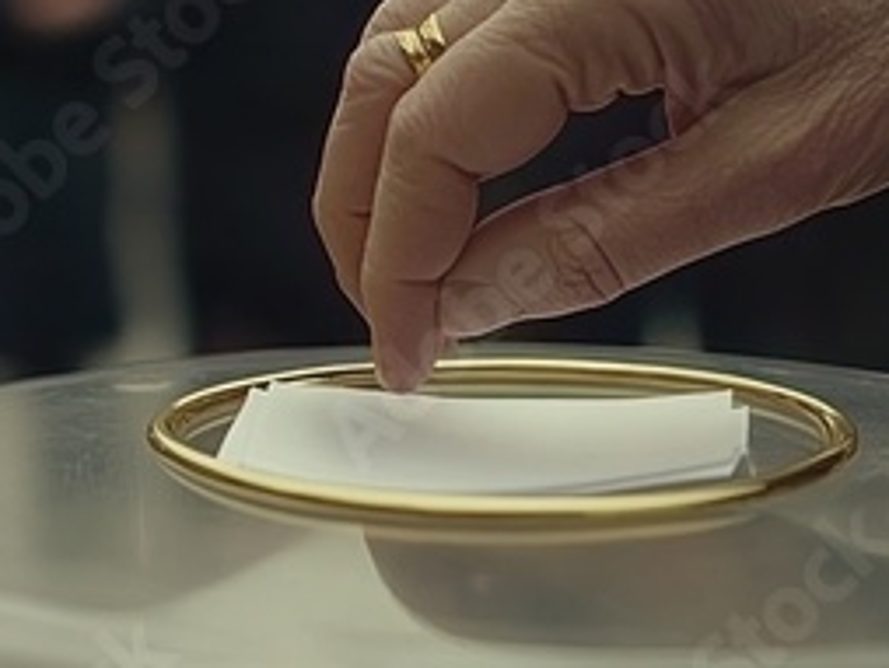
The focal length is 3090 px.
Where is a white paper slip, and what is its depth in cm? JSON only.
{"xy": [484, 442], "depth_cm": 58.6}
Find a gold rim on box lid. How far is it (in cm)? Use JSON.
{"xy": [488, 386], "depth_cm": 65.0}
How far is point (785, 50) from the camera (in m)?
0.529
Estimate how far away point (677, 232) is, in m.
0.540
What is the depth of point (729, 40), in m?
0.527
